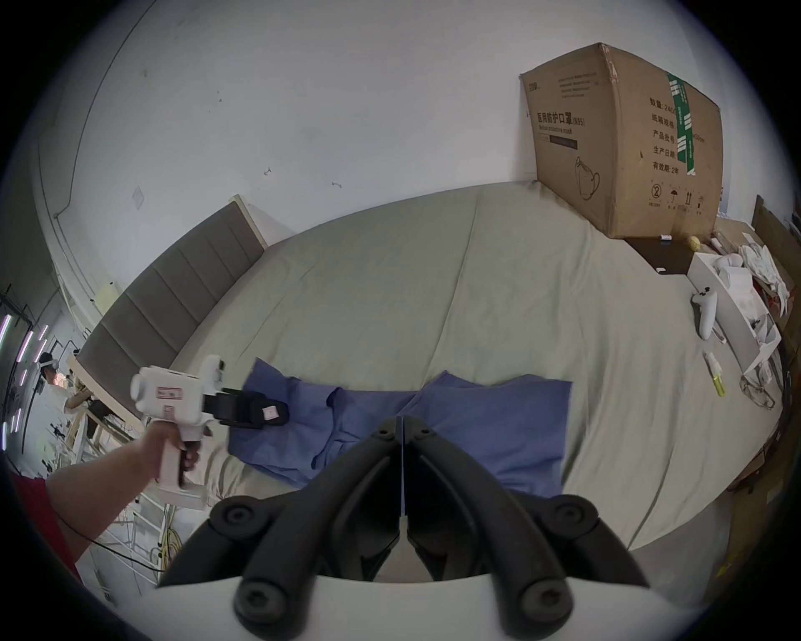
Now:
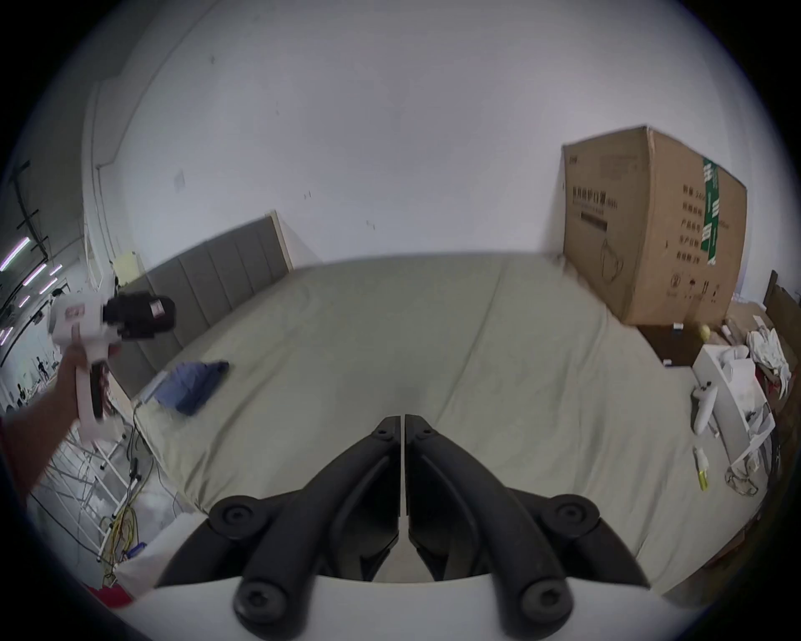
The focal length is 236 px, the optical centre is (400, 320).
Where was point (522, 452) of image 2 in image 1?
[527, 368]
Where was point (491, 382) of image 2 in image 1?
[482, 304]
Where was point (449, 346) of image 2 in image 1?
[434, 278]
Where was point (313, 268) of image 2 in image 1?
[288, 240]
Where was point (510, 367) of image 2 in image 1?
[499, 288]
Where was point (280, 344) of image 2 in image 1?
[268, 318]
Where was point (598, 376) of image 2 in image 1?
[592, 285]
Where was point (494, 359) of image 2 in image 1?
[481, 283]
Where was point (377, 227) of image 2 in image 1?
[343, 186]
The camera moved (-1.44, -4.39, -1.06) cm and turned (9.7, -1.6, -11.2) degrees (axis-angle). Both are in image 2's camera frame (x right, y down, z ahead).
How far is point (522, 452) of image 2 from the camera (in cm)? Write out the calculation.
In image 1: (527, 368)
Lens distortion: too large to triangulate
Depth by eye ≈ 27.6 cm
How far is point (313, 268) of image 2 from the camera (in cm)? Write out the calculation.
In image 1: (288, 240)
Lens distortion: too large to triangulate
Depth by eye ≈ 123.7 cm
